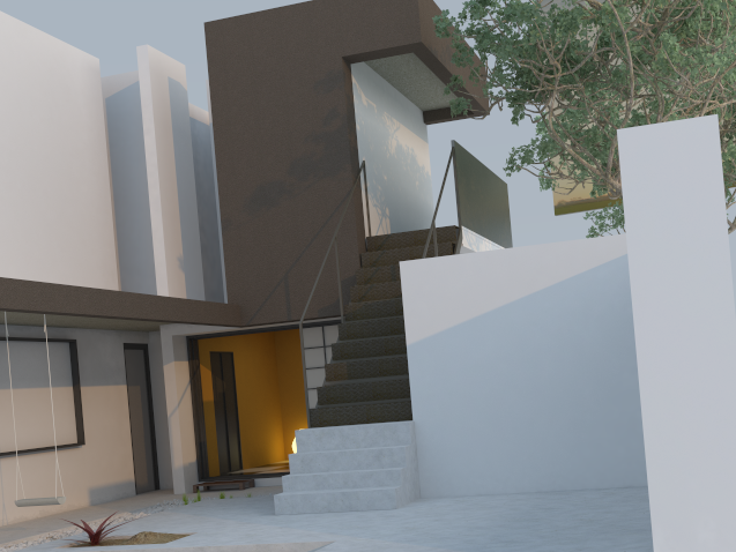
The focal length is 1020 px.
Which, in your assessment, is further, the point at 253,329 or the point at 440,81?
the point at 440,81

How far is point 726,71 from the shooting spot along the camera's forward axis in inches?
426

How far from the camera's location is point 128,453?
13.4 m

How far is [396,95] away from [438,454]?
6.52 meters

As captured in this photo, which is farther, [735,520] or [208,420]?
[208,420]

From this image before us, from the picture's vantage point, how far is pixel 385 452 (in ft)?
30.3

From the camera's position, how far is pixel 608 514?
7237 millimetres

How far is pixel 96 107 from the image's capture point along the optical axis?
13.8 meters

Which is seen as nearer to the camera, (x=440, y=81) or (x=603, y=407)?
(x=603, y=407)

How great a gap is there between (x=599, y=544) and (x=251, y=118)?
8.09 meters

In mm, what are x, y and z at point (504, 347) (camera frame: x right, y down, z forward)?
(1253, 651, 9307)

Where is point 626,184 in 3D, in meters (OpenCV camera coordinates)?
(1.29, -0.46, 5.10)

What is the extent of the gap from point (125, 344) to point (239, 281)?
7.14ft

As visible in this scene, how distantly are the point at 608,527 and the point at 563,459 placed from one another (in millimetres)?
2407

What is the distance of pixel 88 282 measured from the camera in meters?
13.1

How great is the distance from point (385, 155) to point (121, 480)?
214 inches

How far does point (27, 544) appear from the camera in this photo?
9.27 meters

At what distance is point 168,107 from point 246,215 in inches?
89.5

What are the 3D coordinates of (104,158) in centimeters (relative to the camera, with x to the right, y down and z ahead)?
(-346, -152, 1384)

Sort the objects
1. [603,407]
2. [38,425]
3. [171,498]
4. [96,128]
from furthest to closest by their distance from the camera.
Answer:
1. [96,128]
2. [171,498]
3. [38,425]
4. [603,407]

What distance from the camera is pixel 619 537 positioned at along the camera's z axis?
6181mm

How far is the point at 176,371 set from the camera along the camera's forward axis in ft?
43.3

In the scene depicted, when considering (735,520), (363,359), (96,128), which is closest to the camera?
(735,520)
